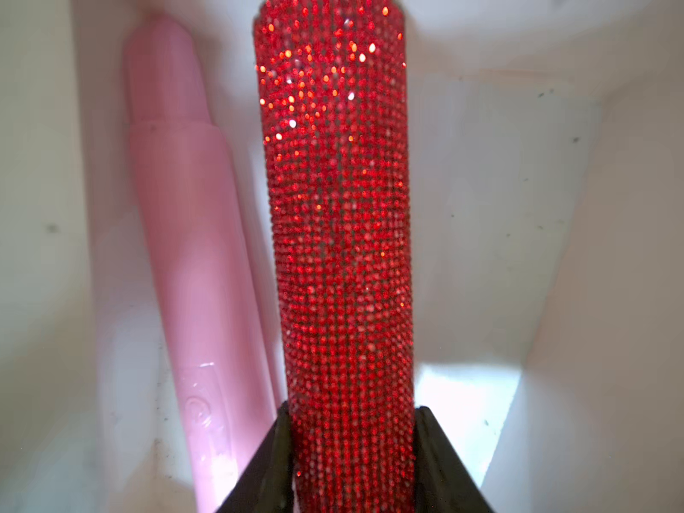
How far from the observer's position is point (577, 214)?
0.317 feet

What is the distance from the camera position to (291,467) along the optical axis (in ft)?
0.259

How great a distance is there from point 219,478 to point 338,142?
0.391ft

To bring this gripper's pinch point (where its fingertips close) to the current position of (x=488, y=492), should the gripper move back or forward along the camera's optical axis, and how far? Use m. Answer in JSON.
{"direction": "forward", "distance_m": 0.029}

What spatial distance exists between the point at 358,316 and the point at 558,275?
0.263 ft

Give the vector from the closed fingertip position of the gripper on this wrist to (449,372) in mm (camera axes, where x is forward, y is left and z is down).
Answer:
(25, -42, -6)

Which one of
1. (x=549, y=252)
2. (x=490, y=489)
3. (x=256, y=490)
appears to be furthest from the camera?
(x=490, y=489)

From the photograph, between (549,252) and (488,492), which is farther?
(488,492)

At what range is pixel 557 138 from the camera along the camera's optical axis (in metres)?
0.093

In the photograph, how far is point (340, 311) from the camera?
0.072 m

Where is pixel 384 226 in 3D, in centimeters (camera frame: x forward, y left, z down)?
(7.2, -1.1, -0.7)

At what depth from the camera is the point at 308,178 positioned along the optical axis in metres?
0.070

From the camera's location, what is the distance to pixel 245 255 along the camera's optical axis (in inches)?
4.68

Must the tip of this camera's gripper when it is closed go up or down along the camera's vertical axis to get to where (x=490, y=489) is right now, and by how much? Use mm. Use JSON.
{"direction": "down", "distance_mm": 44}

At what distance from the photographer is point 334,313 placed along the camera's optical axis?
2.82 inches

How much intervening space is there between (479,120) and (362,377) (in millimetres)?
87

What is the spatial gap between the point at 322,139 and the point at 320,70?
15mm

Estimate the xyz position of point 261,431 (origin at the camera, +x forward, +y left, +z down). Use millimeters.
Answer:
(115, 32, 65)

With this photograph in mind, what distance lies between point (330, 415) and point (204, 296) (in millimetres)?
62

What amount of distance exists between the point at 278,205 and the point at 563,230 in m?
0.096

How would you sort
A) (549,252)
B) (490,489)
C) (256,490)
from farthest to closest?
(490,489) > (549,252) > (256,490)

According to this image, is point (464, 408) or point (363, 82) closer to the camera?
point (363, 82)

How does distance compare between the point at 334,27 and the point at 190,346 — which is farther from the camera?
the point at 190,346

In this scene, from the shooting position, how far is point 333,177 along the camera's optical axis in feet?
0.226

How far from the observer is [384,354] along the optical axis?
0.074m

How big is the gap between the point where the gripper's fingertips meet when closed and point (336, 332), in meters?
0.041

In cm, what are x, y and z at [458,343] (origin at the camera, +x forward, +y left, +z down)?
(11.7, -4.8, 3.3)
